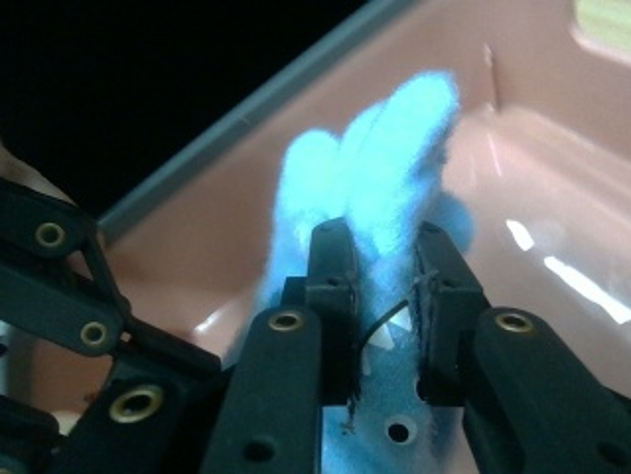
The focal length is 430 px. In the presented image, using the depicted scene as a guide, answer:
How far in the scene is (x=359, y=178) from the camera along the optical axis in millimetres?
94

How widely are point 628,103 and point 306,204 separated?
0.155 meters

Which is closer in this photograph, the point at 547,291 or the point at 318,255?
the point at 318,255

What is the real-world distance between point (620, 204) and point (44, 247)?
0.689 ft

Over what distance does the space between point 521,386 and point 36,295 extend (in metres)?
0.089

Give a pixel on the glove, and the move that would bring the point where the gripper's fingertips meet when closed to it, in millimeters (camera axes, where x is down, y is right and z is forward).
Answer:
(379, 168), offset (-21, 0, -22)

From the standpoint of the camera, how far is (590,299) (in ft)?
0.552

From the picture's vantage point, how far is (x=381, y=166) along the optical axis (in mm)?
90

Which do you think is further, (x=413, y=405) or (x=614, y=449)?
(x=413, y=405)

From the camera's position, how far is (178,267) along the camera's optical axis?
0.218 metres

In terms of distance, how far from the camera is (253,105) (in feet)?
0.623

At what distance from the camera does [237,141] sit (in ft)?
0.635

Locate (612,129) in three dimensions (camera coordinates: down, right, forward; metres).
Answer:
(-0.048, 0.132, 0.185)

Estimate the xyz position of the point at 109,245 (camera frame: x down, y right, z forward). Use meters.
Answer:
(0.004, -0.092, 0.195)

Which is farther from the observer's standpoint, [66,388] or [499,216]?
[499,216]

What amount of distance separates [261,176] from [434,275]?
0.145 meters

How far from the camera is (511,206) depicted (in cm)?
20.4

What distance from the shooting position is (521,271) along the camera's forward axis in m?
0.186
